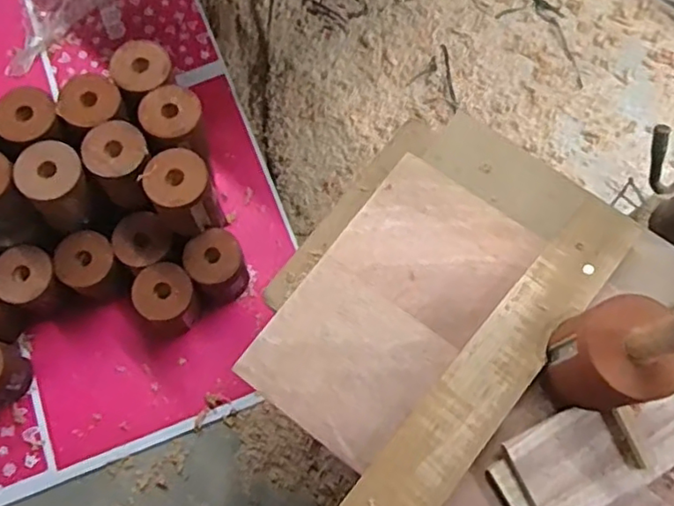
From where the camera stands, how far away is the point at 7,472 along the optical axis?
0.792m

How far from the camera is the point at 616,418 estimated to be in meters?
0.512

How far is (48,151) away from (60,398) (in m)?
0.343

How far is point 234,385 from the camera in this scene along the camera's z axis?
84.8cm

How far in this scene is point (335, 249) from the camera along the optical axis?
22.66 inches

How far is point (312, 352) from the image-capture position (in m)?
0.538

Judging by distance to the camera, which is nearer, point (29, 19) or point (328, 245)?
point (328, 245)

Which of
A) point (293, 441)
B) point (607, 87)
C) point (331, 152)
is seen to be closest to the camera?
point (293, 441)

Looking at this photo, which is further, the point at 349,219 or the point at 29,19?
the point at 29,19

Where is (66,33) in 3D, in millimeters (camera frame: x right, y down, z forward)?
(-457, -370, 999)

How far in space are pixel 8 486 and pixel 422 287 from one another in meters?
0.612

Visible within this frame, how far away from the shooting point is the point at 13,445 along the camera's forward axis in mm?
805

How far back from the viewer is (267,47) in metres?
1.004

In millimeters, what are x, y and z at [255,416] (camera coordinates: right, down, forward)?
(-114, 226, 843)

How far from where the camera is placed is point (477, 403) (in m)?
0.517

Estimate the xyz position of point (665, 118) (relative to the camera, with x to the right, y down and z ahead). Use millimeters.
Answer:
(555, -228, 1035)

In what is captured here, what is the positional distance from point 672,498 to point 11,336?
31.02 inches

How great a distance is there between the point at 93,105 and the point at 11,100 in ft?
0.320

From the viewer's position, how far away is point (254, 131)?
96.2cm

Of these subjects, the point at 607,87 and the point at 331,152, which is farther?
the point at 607,87

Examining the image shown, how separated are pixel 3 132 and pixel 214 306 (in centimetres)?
35.5

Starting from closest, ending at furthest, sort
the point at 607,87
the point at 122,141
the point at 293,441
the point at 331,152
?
the point at 122,141
the point at 293,441
the point at 331,152
the point at 607,87

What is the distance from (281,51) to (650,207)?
0.618 meters
